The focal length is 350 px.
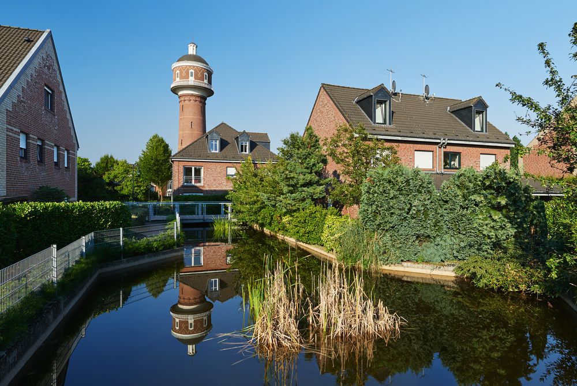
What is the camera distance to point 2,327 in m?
5.26

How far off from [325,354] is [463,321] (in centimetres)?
357

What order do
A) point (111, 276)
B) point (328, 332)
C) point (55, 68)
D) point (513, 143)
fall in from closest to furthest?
point (328, 332), point (111, 276), point (55, 68), point (513, 143)

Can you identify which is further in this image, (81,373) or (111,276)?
(111,276)

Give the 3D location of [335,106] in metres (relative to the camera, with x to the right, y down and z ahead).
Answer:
(2.81, -5.18, 20.86)

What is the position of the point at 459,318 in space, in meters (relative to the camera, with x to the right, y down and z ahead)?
(3.88, 2.85, 7.89)

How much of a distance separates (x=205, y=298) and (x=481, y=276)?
7.96 meters

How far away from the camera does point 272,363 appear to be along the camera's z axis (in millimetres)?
5930

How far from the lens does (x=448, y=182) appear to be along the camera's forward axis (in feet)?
39.5

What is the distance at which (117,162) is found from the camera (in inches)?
1961

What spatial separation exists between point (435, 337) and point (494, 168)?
621cm

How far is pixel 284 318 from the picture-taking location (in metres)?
6.75

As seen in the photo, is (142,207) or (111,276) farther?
(142,207)

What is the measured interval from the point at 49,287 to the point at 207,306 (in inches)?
138

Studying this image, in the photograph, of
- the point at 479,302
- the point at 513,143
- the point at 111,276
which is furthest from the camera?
the point at 513,143

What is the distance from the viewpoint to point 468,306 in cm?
873

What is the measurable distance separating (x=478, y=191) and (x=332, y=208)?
690 cm

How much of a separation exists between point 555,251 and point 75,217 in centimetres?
1383

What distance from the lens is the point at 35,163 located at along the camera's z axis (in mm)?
14188

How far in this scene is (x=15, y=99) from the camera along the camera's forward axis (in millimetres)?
12484

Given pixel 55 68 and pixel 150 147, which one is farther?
pixel 150 147

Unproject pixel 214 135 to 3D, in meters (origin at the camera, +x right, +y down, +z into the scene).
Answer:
(-7.16, -5.56, 33.94)

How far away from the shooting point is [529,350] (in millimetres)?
6406
